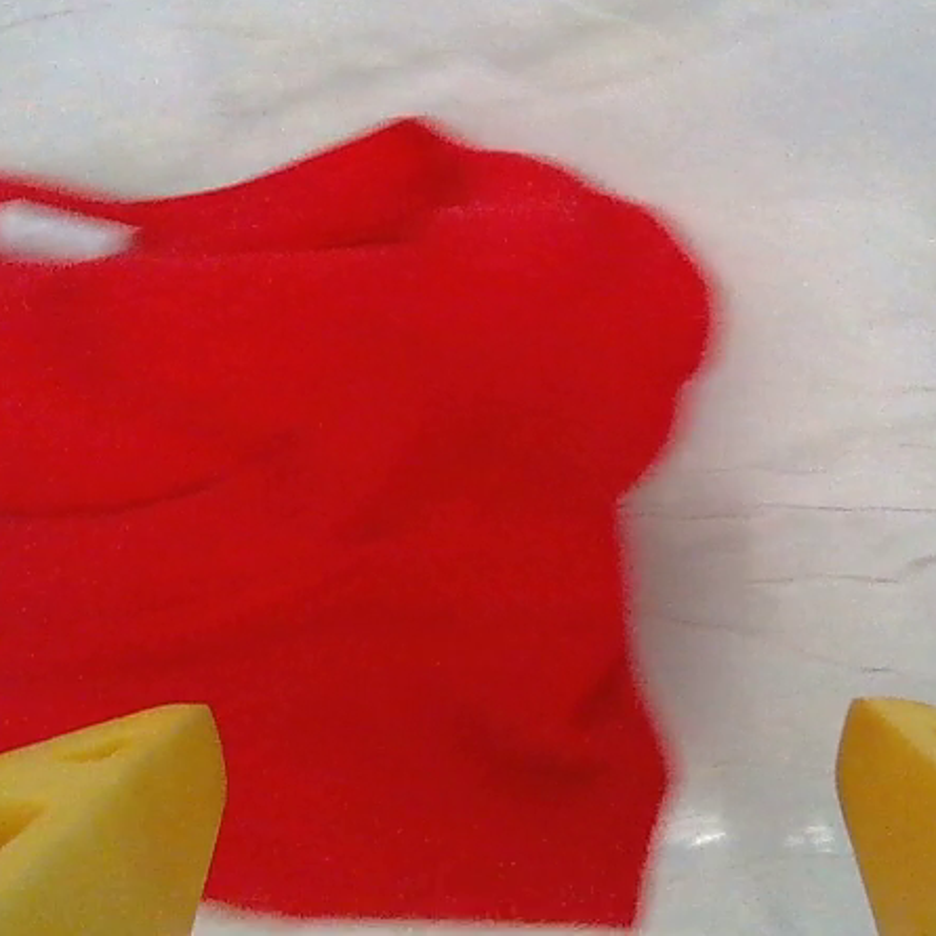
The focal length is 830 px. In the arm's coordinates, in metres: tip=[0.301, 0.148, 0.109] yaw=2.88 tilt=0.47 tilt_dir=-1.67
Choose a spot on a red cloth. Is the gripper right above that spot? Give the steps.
Red cloth: at (287, 463)
Spot straight below the gripper: (554, 617)
Gap right in the image ≈ -0.052 m
Gap up in the image ≈ 0.031 m
Image right, in the arm's axes = (cos(yaw), sin(yaw)) = (cos(2.88), sin(2.88)) = (-0.966, 0.259)
Image up, in the arm's axes = (-sin(yaw), cos(yaw)) = (-0.259, -0.966)
Move = gap right · image right + gap up · image up = -0.052 · (-0.966, 0.259) + 0.031 · (-0.259, -0.966) = (0.042, -0.043) m
New position = tip + move = (0.301, 0.148) + (0.042, -0.043) = (0.343, 0.105) m
Length of the move = √(0.042² + (-0.043)²) = 0.060 m
Lined up (within 0.02 m)? 0.060 ≥ 0.02, so no
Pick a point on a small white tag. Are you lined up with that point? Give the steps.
Small white tag: at (26, 230)
Spot straight below the gripper: (554, 617)
Gap right in the image ≈ -0.122 m
Gap up in the image ≈ 0.084 m
Image right, in the arm's axes = (cos(yaw), sin(yaw)) = (cos(2.88), sin(2.88)) = (-0.966, 0.259)
Image up, in the arm's axes = (-sin(yaw), cos(yaw)) = (-0.259, -0.966)
Move = gap right · image right + gap up · image up = -0.122 · (-0.966, 0.259) + 0.084 · (-0.259, -0.966) = (0.096, -0.113) m
New position = tip + move = (0.301, 0.148) + (0.096, -0.113) = (0.397, 0.035) m
Length of the move = √(0.096² + (-0.113)²) = 0.148 m
Lined up (within 0.02 m)? 0.148 ≥ 0.02, so no
